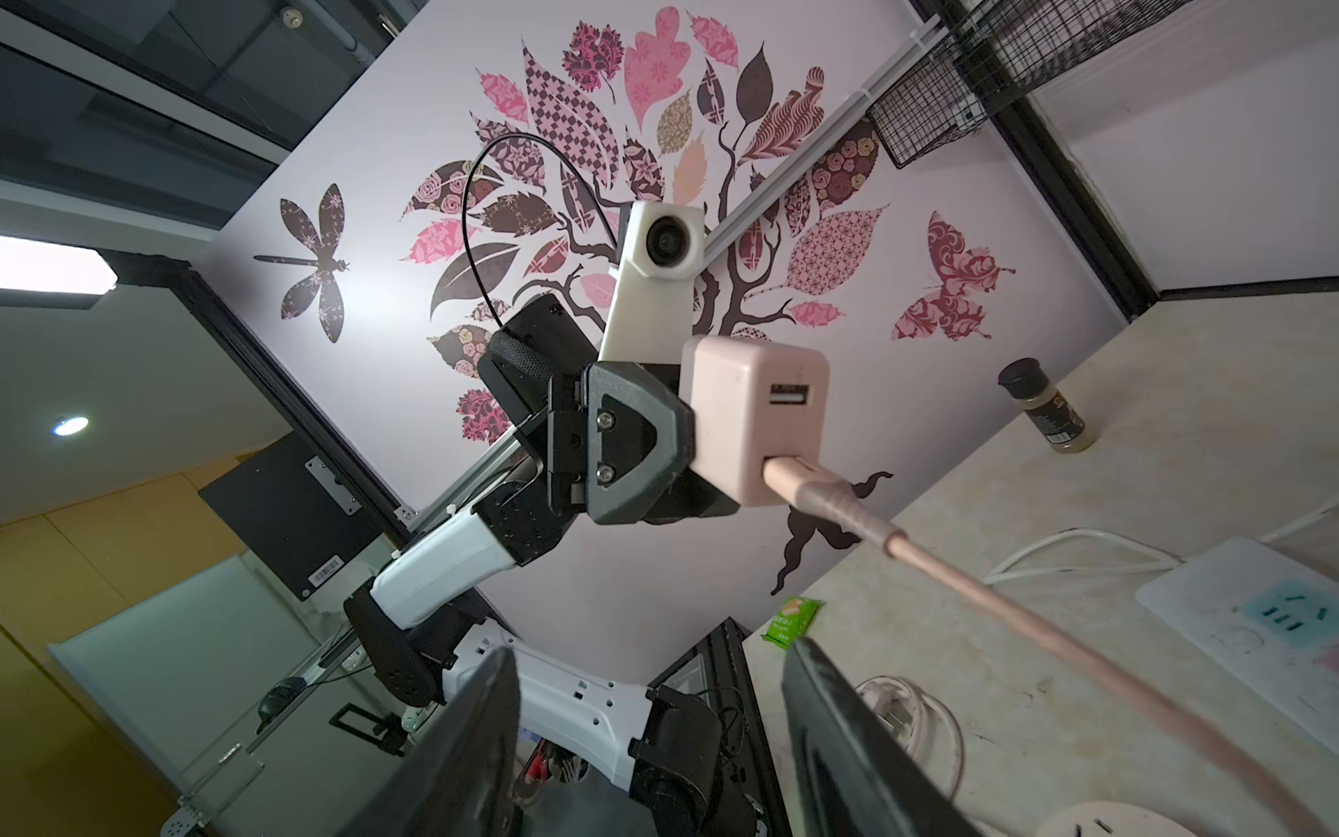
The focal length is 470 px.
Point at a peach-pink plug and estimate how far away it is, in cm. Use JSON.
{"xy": [754, 413], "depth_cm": 12.2}
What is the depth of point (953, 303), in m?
0.690
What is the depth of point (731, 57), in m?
0.636
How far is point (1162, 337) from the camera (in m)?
0.564
